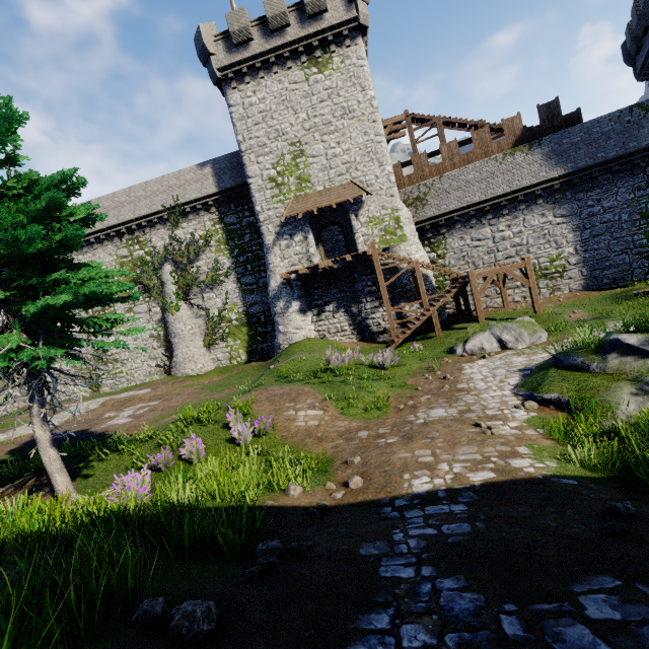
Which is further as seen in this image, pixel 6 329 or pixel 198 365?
pixel 198 365

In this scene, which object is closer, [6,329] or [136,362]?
[6,329]

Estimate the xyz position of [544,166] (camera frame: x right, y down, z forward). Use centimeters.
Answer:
(1385, -995, 2047)

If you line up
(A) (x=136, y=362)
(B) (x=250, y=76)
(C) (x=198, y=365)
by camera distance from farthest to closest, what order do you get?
(A) (x=136, y=362) > (C) (x=198, y=365) > (B) (x=250, y=76)

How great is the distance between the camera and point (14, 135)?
7.66 m

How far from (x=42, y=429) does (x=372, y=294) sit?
18469 millimetres

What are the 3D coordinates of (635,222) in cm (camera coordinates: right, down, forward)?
(1884, -618, 1967)

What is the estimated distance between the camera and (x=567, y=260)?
834 inches

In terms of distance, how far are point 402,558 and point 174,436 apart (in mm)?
8965

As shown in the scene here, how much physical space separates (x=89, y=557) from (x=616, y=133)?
1123 inches

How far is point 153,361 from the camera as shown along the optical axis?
28281 millimetres

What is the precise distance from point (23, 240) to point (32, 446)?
14578 mm

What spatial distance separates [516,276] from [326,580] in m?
18.7

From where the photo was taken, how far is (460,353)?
14883mm

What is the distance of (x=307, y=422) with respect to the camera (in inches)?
386

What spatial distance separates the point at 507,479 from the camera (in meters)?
5.09

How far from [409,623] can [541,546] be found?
5.54 ft

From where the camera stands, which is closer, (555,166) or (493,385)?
(493,385)

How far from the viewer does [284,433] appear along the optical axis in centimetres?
938

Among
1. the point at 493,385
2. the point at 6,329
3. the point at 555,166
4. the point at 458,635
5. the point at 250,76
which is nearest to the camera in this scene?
the point at 458,635

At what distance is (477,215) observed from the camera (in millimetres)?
22672

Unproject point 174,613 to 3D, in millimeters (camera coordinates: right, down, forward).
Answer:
(-1088, 2098, 2359)

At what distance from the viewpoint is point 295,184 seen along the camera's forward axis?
22.4 meters
